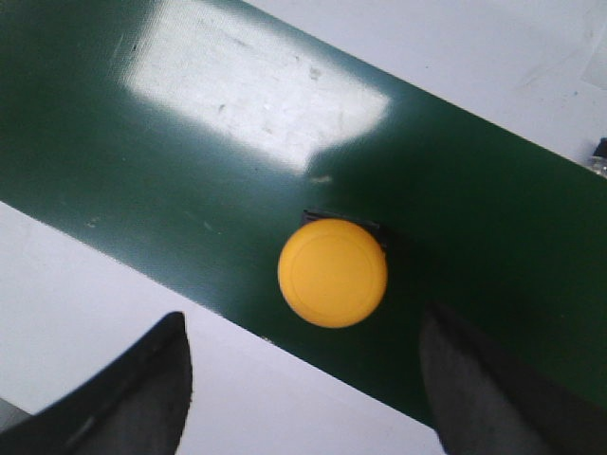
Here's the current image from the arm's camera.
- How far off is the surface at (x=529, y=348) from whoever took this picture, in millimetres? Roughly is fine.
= 226
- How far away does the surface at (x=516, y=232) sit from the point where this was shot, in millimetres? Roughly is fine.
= 220
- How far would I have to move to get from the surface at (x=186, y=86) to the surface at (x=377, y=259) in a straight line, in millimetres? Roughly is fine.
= 139
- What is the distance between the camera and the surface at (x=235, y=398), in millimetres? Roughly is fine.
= 321
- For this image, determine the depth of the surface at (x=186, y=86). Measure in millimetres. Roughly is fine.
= 230
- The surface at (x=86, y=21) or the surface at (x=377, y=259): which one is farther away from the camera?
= surface at (x=86, y=21)
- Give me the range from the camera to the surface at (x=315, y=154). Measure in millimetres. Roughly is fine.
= 226
